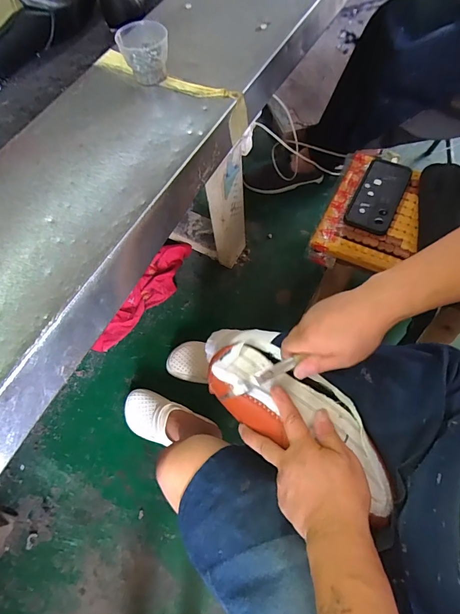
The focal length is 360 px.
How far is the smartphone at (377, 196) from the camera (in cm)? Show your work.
Opposite edges: (395, 163), (365, 231)
Physical size across the line of sight ≈ 14.2 cm
Size in the image = √((395 - 365)² + (231 - 163)²) = 74 px
Depth = focal length · physical size / size in the image = 360 · 14.2 / 74 = 69.1 cm
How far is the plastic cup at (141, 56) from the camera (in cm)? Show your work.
Opposite edges: (144, 19), (144, 85)
Physical size across the line of sight ≈ 8.6 cm
Size in the image = 85 - 19 = 66 px
Depth = focal length · physical size / size in the image = 360 · 8.6 / 66 = 46.9 cm
